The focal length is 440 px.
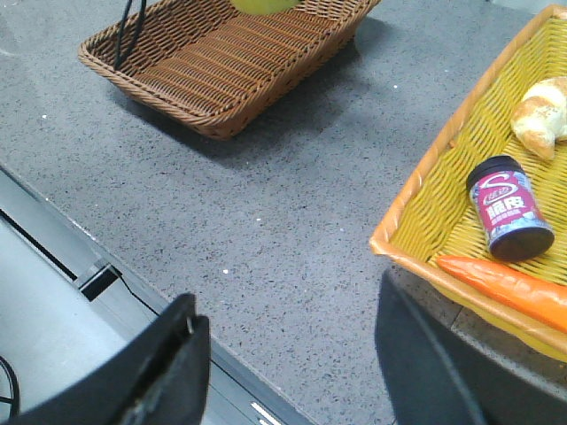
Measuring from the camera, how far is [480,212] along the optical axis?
0.367m

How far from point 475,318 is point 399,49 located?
39.0 centimetres

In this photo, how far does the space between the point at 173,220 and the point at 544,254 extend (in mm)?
332

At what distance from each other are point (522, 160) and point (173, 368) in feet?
1.452

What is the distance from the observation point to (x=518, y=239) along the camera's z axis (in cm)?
33.7

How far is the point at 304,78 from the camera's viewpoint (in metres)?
0.540

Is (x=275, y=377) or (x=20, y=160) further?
(x=20, y=160)

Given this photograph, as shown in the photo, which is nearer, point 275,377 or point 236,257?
point 275,377

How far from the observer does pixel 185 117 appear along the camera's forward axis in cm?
42.8

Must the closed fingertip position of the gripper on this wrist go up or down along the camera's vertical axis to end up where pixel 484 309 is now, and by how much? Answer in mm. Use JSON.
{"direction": "down", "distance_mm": 37}

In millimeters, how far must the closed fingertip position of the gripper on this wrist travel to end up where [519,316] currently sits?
221

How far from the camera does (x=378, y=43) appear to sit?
60.7cm

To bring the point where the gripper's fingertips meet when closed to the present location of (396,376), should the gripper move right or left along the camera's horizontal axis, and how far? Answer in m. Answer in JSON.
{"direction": "right", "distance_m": 0.023}

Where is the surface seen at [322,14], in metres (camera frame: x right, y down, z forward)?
(0.060, -0.273, 0.639)

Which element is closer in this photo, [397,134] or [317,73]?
[397,134]

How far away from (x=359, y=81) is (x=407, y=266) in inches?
12.69

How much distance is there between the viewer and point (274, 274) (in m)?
0.382

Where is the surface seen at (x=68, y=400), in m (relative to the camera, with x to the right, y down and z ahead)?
(-0.033, 0.031, 0.069)

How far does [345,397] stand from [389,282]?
102 millimetres

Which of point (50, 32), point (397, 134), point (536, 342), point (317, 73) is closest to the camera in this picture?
point (536, 342)

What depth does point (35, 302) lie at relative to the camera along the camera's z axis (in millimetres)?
1311

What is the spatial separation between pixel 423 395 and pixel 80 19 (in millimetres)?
794

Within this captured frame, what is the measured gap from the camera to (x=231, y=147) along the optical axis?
19.33 inches

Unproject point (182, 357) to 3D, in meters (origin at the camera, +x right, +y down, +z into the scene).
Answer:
(-0.021, 0.033, 0.093)

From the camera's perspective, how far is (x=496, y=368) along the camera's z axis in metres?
0.074

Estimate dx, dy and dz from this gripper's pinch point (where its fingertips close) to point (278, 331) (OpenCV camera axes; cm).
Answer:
(-0.5, 7.1, 23.2)

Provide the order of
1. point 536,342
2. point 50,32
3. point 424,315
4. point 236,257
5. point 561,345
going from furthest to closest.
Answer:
point 50,32, point 236,257, point 536,342, point 561,345, point 424,315
